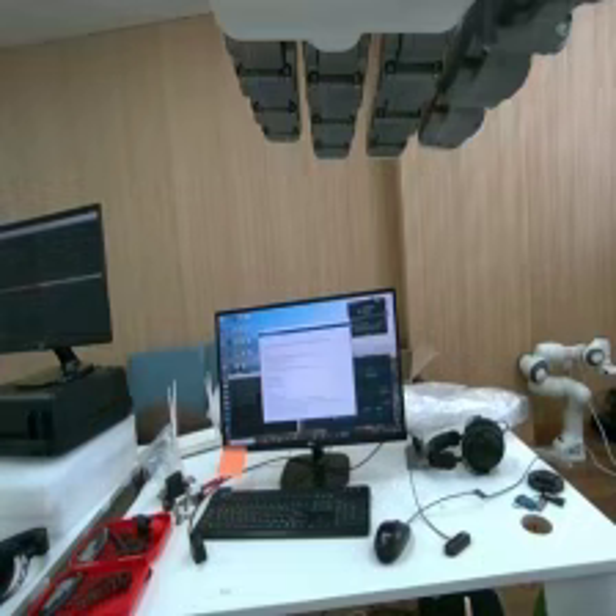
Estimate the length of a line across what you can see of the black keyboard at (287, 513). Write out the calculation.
Physical size ≈ 42.6 cm
Endpoints: (204, 515), (369, 512)
Size in pixels = sqrt((369 - 204)^2 + (515 - 512)^2) = 165 px
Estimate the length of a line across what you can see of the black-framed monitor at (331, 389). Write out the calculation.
Physical size ≈ 52.4 cm
Endpoints: (222, 398), (400, 384)
Size in pixels = sqrt((400 - 222)^2 + (398 - 384)^2) = 179 px
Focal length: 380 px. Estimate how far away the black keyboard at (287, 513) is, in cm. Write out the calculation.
Distance = focal length * physical size / size in pixels = 380 * 42.6 / 165 = 98.1 cm
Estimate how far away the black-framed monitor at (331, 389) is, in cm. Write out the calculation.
Distance = focal length * physical size / size in pixels = 380 * 52.4 / 179 = 111.2 cm
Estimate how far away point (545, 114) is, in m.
2.457
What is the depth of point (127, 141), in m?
2.750
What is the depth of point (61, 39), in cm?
269.6
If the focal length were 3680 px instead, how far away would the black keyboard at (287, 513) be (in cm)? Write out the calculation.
Distance = focal length * physical size / size in pixels = 3680 * 42.6 / 165 = 950.1 cm
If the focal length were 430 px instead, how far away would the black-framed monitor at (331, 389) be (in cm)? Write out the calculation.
Distance = focal length * physical size / size in pixels = 430 * 52.4 / 179 = 125.9 cm
